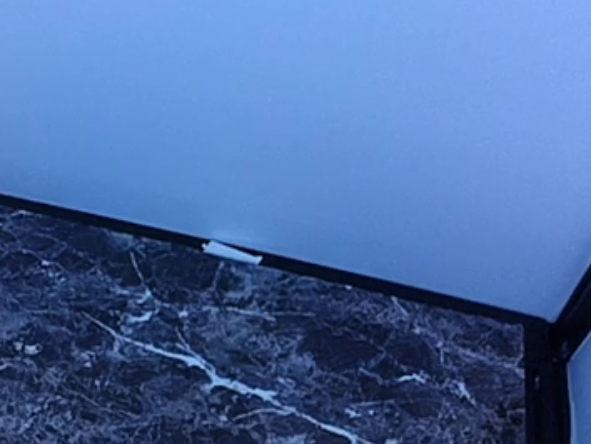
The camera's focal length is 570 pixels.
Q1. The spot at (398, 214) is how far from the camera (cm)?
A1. around 55.2 cm

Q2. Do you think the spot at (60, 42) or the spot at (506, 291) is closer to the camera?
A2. the spot at (60, 42)

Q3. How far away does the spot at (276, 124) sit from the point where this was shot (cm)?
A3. around 51.7 cm

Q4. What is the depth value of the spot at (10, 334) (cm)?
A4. around 47.4 cm

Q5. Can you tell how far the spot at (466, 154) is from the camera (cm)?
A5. around 49.6 cm

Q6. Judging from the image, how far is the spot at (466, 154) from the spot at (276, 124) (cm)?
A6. around 17.3 cm

